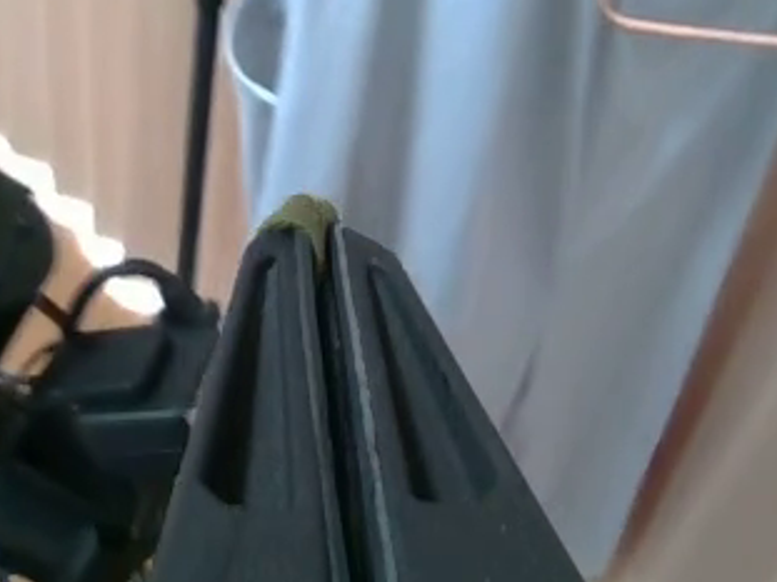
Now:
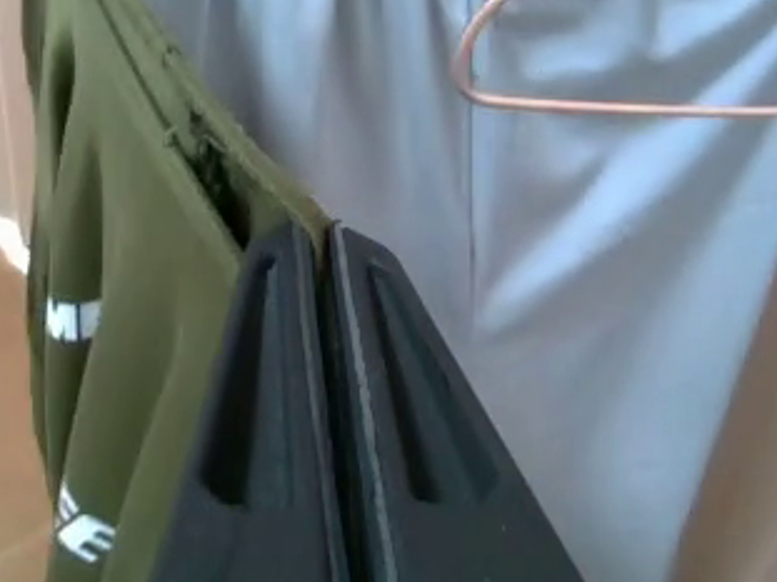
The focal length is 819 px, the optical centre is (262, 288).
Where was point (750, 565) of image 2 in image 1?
out of view
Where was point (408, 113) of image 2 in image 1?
[513, 42]
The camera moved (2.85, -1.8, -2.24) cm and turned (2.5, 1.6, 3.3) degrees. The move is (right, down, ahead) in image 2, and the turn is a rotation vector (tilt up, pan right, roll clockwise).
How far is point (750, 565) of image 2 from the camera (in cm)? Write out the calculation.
Same point in image 1: out of view, so can't triangulate
Depth by eye ≈ 75.2 cm
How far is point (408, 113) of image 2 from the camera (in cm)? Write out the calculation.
Same point in image 1: (513, 42)
Lens distortion: small
Without the rotation = (513, 42) rotated by (-2.5, -1.6, -3.3) degrees = (472, 69)
Shift in x = 472 - 408 = 64 px
Pixels from centre = 472 - 262 = 210 px
Depth = (focal length * move right - pixels from centre * move ahead) / shift = (819 * 2.85 - 210 * (-2.24)) / 64 = (2334.15 - (-470.4)) / 64 = 2804.55 / 64 = 43.8 cm
